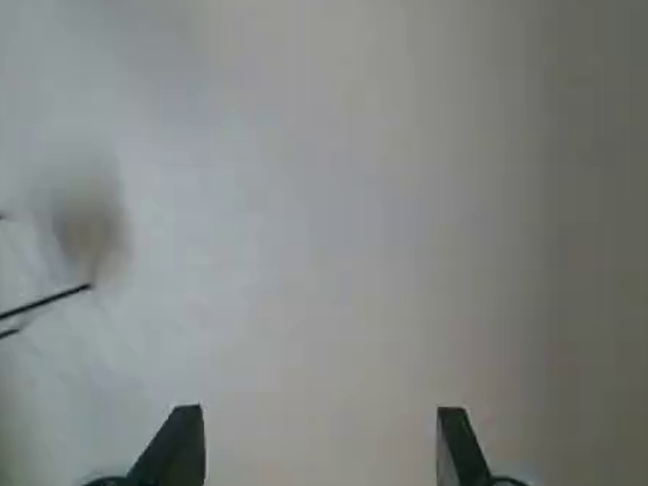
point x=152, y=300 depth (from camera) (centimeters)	52.5
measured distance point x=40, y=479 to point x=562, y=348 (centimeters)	55.7
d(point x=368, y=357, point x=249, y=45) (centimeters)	26.3
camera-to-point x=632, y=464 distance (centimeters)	43.7
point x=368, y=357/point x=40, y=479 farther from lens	point x=40, y=479
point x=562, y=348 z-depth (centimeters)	42.6
